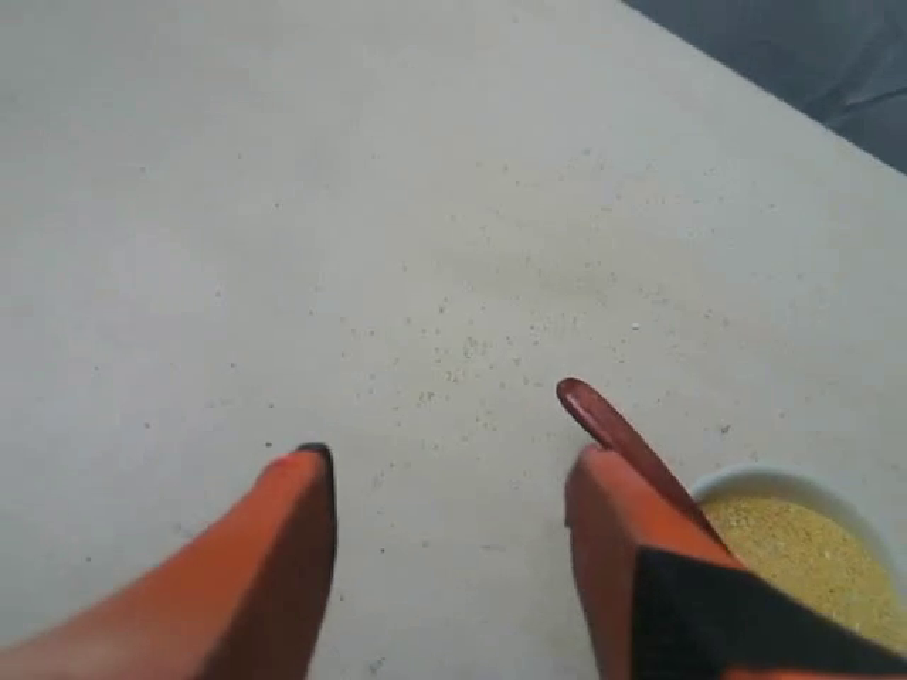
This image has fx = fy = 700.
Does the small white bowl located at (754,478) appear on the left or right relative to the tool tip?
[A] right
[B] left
[A]
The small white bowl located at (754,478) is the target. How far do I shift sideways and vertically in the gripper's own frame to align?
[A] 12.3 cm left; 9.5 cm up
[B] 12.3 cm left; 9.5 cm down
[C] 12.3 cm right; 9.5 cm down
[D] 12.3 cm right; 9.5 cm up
[C]
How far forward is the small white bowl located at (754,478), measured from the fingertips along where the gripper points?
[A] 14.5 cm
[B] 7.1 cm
[A]
